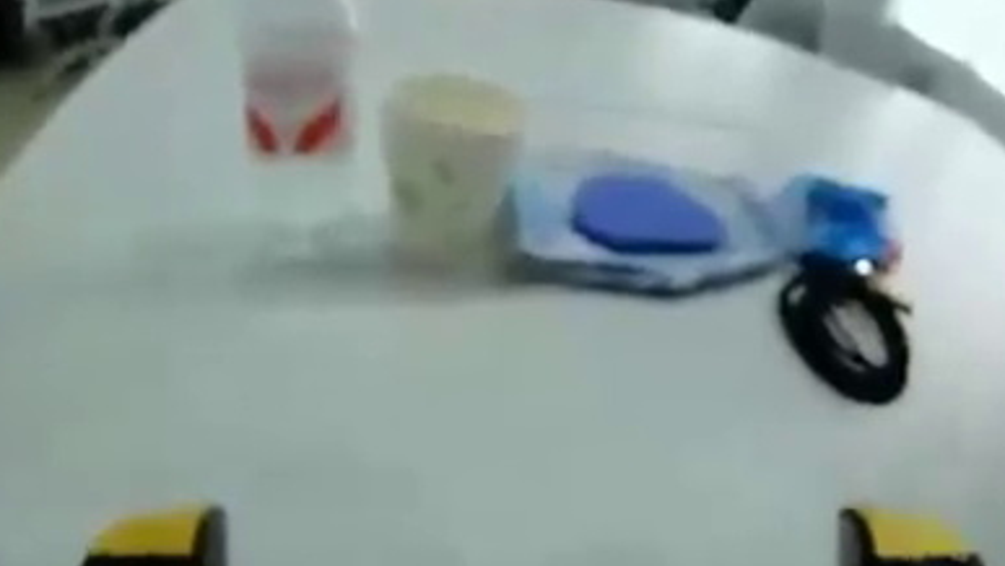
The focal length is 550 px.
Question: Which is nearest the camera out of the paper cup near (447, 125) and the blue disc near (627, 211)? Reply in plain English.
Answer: The paper cup is closer to the camera.

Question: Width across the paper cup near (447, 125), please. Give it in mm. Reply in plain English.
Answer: roughly 60mm

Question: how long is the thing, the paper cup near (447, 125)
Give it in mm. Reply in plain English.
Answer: Maybe 94mm.

